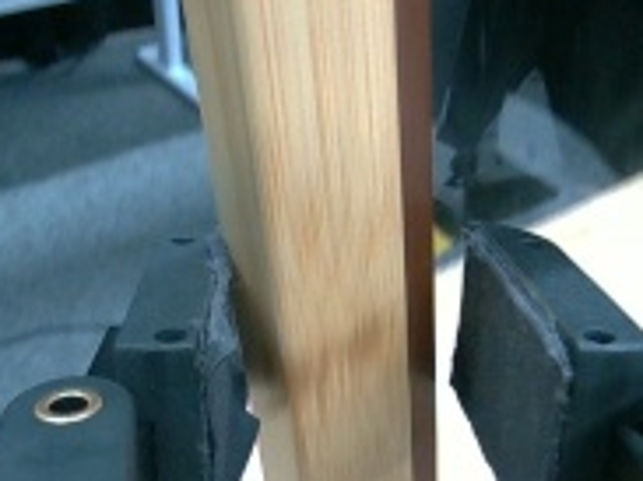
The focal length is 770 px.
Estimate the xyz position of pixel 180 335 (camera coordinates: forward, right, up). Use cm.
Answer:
(8.3, -1.6, -1.1)

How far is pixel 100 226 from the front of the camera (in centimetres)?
151.7

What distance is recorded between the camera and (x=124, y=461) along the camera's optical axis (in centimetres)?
6.6

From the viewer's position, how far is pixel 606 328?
0.082 meters

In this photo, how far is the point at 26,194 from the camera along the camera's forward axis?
1.590 metres

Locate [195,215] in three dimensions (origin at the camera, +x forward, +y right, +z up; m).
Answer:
(1.562, -0.259, 0.048)

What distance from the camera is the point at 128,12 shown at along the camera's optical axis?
2.183 metres

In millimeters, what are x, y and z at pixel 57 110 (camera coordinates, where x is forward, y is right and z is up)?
(1880, -647, 316)

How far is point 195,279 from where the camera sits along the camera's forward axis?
0.318ft

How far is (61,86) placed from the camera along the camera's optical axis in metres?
1.977

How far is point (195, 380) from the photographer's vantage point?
0.080 m

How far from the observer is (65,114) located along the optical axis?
1871 mm
